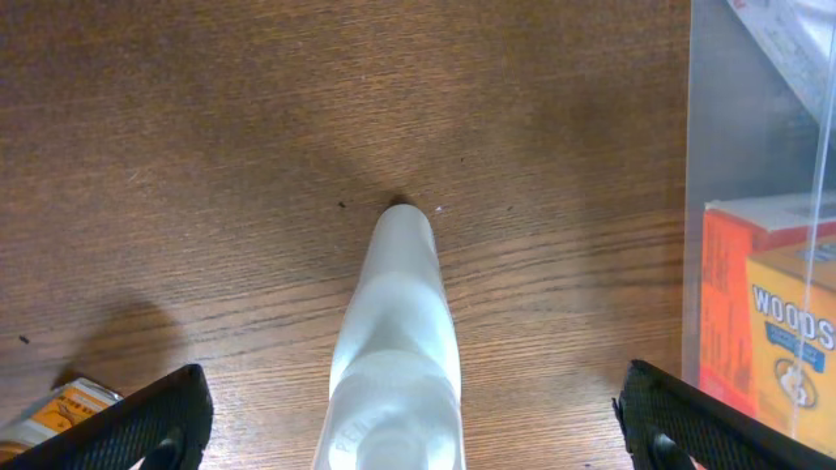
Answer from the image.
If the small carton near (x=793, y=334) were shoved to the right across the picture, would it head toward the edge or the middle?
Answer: the edge
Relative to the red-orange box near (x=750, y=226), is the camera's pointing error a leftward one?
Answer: yes
